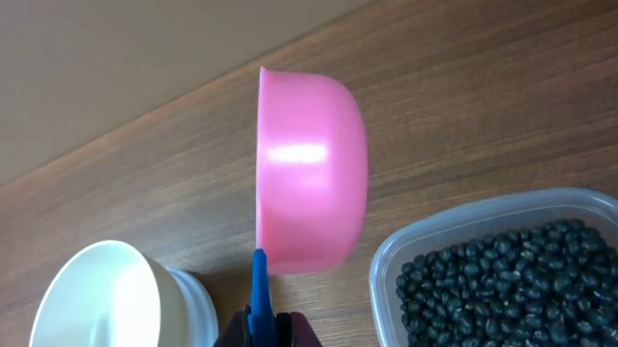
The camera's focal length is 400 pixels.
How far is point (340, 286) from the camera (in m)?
0.359
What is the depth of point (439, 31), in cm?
40.0
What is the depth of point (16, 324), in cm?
57.0
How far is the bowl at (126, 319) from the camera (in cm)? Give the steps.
Real size: about 18.1 cm
Opposite edges: (34, 323), (216, 323)
Apparent size = 216 - 34 = 182 px
Distance = focal length * real size / apparent size = 400 * 18.1 / 182 = 39.8 cm
